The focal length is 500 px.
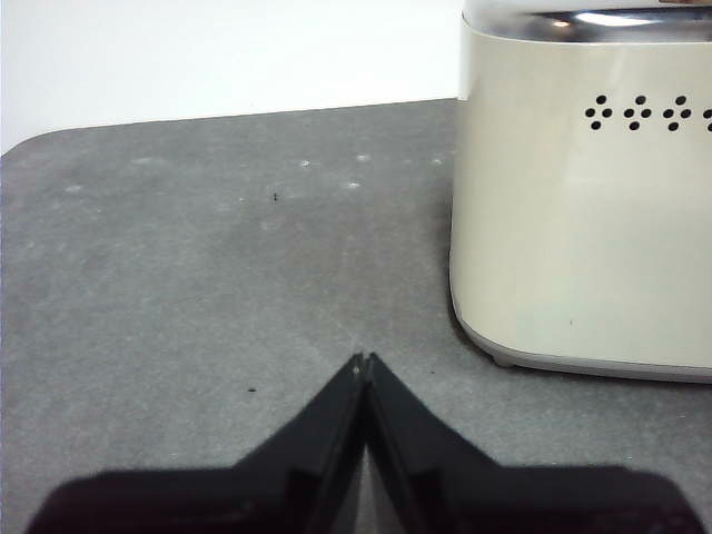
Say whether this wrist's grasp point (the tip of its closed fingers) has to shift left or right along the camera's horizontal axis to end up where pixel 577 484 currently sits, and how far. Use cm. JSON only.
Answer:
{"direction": "right", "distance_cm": 2.3}

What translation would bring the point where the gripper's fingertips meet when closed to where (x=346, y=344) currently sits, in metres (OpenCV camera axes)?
(-0.011, 0.019, 0.170)

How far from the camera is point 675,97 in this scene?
0.174 meters

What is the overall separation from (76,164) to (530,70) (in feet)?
1.831

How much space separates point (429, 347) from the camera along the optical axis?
29.6 cm

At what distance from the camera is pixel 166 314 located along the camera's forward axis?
0.337m

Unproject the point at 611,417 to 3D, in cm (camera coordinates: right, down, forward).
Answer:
(12.0, 7.3, 24.7)

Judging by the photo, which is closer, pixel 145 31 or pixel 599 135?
pixel 599 135

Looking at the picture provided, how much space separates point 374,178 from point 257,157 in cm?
15.1

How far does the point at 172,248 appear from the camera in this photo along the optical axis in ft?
1.339

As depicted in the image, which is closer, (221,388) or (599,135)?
(599,135)

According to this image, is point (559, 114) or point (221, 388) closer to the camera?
point (559, 114)

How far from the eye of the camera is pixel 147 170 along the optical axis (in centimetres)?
55.1

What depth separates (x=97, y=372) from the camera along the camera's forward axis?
0.294m

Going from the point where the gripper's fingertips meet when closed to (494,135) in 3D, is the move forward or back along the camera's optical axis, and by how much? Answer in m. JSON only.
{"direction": "forward", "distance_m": 0.076}

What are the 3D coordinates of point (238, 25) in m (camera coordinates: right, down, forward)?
(-0.160, -0.309, 0.647)

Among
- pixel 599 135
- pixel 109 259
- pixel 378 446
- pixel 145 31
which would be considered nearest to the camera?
pixel 378 446

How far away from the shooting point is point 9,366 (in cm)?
30.2

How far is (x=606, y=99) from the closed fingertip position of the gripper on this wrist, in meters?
0.130

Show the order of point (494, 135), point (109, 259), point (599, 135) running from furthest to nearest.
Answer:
point (109, 259) → point (494, 135) → point (599, 135)

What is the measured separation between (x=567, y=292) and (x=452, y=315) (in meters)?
0.100

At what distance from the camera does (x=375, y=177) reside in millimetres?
503

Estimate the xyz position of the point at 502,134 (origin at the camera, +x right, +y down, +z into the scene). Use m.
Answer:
(0.056, -0.054, 0.205)

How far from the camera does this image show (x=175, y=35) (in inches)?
25.44

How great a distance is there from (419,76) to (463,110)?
19.95 inches

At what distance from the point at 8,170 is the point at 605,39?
633mm

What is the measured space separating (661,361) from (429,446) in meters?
0.204
